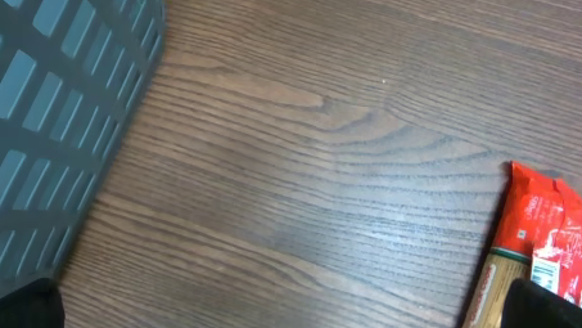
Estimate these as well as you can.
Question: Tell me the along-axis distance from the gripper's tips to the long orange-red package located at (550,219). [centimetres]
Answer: 16 centimetres.

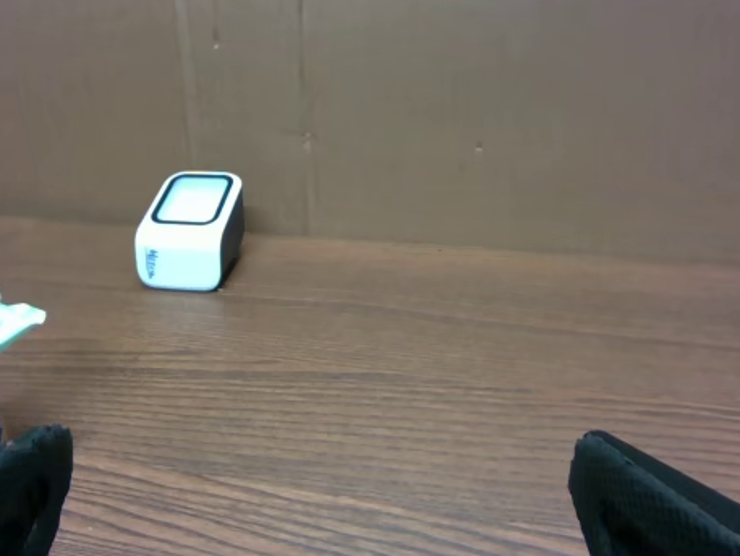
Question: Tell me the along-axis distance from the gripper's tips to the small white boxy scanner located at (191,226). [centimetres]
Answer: 41 centimetres.

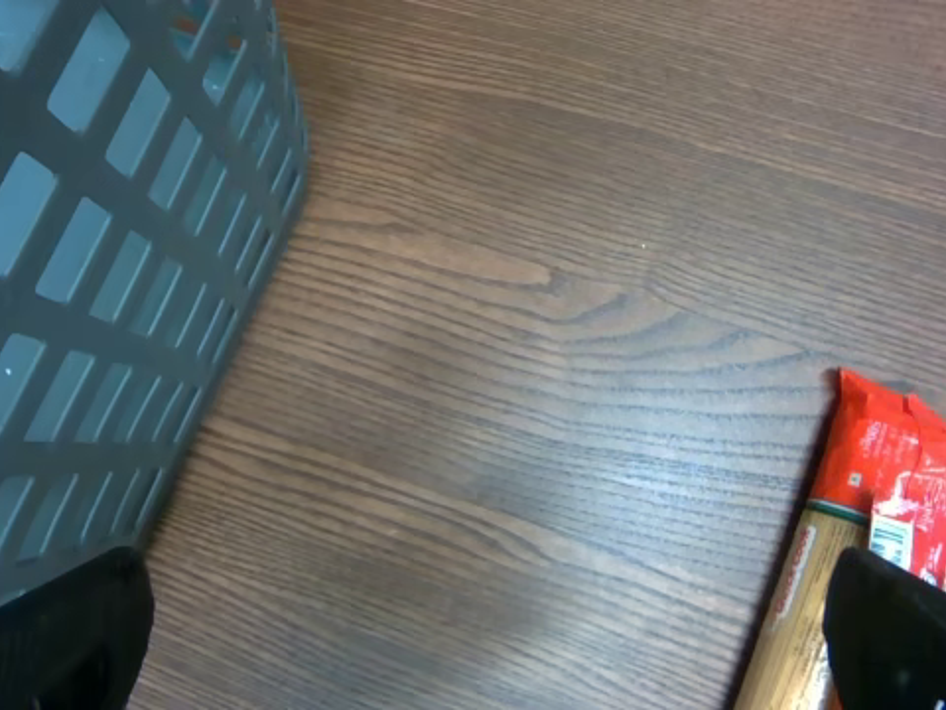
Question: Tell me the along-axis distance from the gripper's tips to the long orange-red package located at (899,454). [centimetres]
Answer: 16 centimetres.

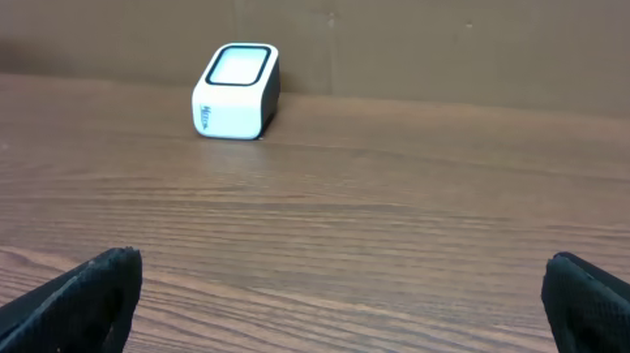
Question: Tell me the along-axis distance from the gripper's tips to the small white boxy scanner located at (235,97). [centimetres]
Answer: 40 centimetres.

